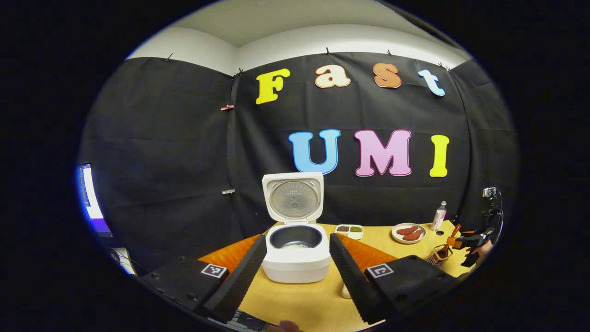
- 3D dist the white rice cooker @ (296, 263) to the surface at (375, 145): 786 millimetres.
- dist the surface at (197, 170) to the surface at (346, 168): 958 millimetres.
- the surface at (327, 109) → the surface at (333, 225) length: 822 millimetres.
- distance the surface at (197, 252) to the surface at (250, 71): 1698 millimetres.
